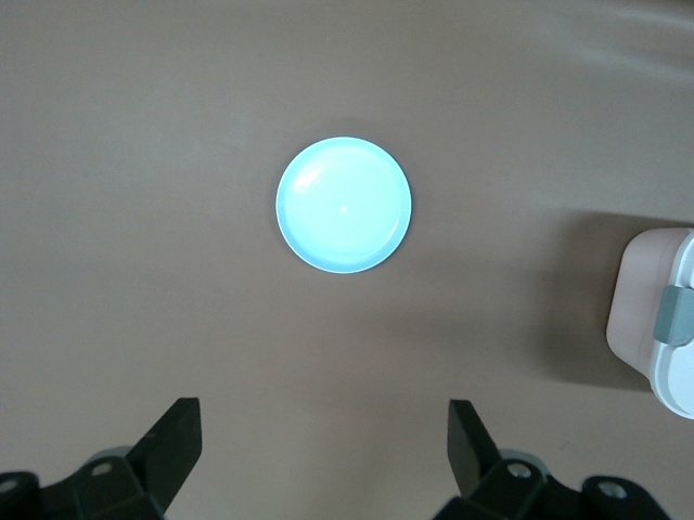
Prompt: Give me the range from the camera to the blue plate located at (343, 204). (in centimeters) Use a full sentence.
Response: The blue plate located at (343, 204) is at a depth of 59.0 centimeters.

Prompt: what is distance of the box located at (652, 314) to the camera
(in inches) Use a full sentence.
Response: Along the camera's viewing axis, the box located at (652, 314) is 19.9 inches out.

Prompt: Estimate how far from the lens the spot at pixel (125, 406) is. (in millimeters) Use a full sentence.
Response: In camera coordinates, the spot at pixel (125, 406) has a depth of 639 millimeters.

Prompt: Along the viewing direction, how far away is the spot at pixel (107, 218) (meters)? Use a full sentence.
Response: From the viewpoint of this photo, the spot at pixel (107, 218) is 0.600 meters away.

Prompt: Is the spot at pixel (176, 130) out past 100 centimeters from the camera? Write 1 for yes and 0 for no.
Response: 0

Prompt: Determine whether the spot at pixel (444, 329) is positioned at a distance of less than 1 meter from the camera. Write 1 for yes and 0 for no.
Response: 1

